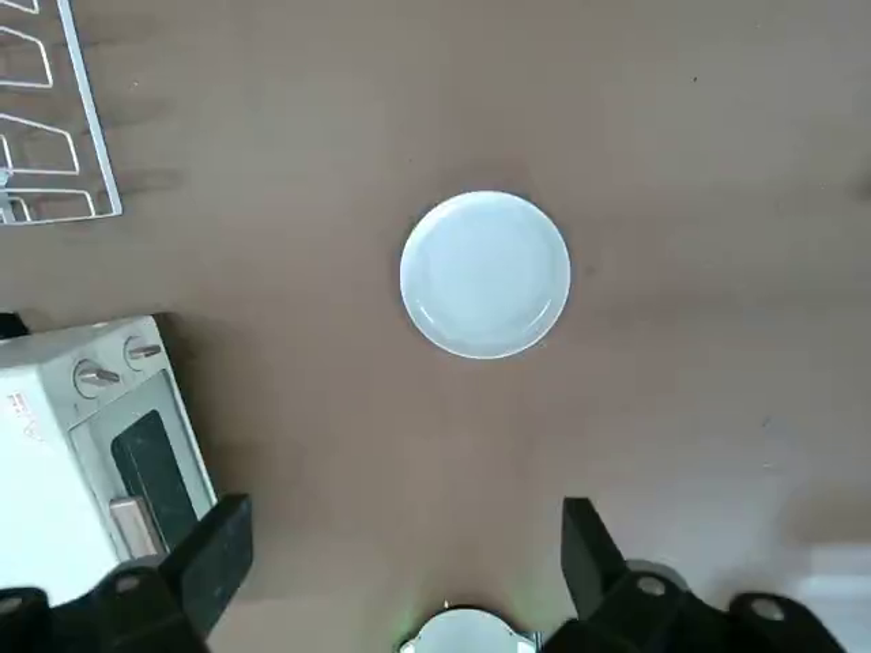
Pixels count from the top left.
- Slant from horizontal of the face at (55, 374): 90°
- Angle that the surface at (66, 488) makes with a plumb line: 88°
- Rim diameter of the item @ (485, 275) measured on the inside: 16.9 centimeters
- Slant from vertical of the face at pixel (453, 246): 88°
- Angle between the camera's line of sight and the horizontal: 74°
